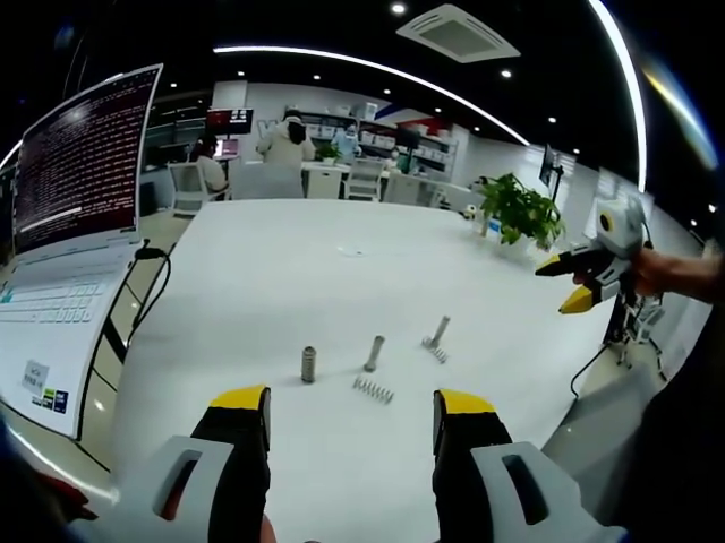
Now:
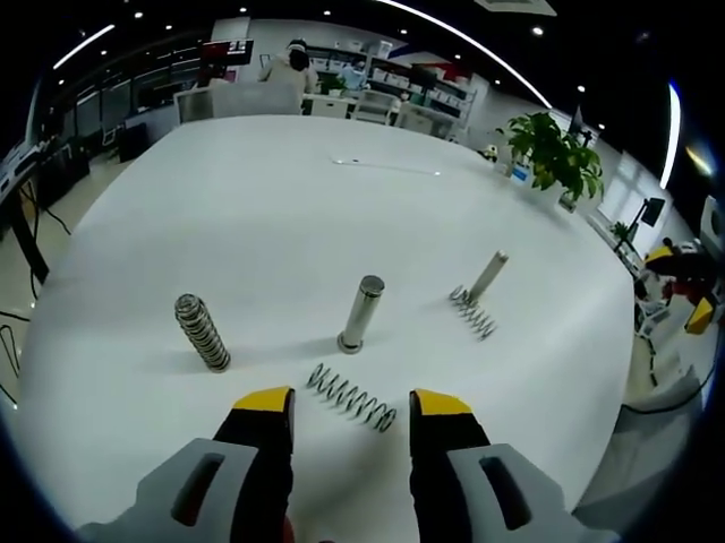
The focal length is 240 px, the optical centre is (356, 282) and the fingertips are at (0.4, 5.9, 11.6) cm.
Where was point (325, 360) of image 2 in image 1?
[359, 375]
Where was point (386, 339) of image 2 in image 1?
[387, 365]
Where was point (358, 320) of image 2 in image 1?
[375, 355]
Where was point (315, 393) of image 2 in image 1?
[358, 390]
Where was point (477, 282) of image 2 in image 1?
[436, 333]
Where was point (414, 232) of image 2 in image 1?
[401, 305]
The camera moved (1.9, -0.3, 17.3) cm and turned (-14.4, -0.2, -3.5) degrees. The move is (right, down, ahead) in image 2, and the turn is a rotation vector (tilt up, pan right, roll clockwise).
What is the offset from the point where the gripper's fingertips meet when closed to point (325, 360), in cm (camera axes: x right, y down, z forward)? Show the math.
In image 1: (359, 375)
Lens distortion: too large to triangulate
Depth ≈ 14.2 cm
Right of the camera ≈ -1.9 cm
Down from the camera ≈ 4.8 cm
Offset = (right, down, depth) − fingertips = (-1.9, 4.8, 14.2) − (0.4, 5.9, 11.6) = (-2.3, -1.1, 2.6) cm
If I closed now, would that point be between the fingertips? no
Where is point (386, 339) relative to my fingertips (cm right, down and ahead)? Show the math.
In image 1: (387, 365)
Lens distortion: too large to triangulate
Depth ≈ 16.1 cm
Right of the camera ≈ 2.1 cm
Down from the camera ≈ 4.0 cm
Offset = (right, down, depth) − fingertips = (2.1, 4.0, 16.1) − (0.4, 5.9, 11.6) = (1.7, -1.9, 4.5) cm
If I closed now, would that point be between the fingertips? no
